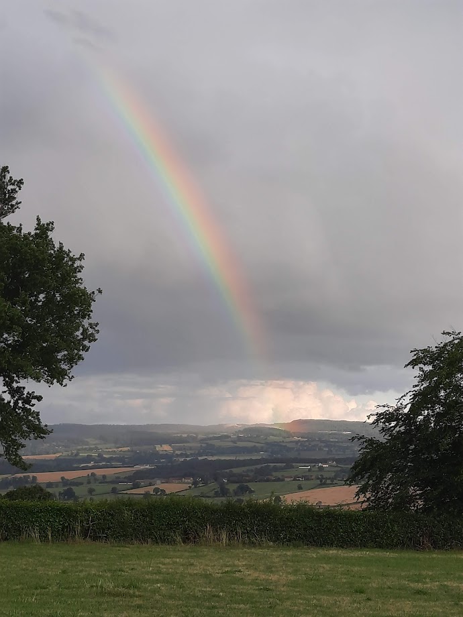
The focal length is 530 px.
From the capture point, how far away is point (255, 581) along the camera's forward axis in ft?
47.6

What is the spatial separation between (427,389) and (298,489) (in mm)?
36767

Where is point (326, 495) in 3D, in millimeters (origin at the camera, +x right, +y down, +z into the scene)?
(7566, 14945, 42125)

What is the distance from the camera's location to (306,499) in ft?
84.1

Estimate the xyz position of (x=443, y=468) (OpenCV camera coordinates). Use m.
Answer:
(11.61, 8.75, 28.89)

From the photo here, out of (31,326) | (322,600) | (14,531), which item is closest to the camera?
(322,600)

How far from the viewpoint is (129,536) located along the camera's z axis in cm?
2294

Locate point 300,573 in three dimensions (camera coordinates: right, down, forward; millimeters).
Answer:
(2122, 8168, 16312)

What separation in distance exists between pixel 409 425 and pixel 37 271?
2285 cm

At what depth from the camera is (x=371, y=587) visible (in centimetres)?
1431

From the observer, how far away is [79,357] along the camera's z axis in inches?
1202

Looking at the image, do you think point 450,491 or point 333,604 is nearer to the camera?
point 333,604

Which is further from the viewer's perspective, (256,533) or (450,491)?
(450,491)

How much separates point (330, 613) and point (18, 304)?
2167 cm

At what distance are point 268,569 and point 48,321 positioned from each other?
17.8 m

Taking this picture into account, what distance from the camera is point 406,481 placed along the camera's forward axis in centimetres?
2919

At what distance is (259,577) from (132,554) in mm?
6550

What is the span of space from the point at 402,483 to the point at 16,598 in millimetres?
23267

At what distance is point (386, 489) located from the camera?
3030cm

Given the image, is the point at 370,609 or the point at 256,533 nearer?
the point at 370,609

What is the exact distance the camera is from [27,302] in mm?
26922

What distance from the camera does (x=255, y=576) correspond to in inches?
603

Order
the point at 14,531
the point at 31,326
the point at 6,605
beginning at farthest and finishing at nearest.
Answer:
the point at 31,326, the point at 14,531, the point at 6,605
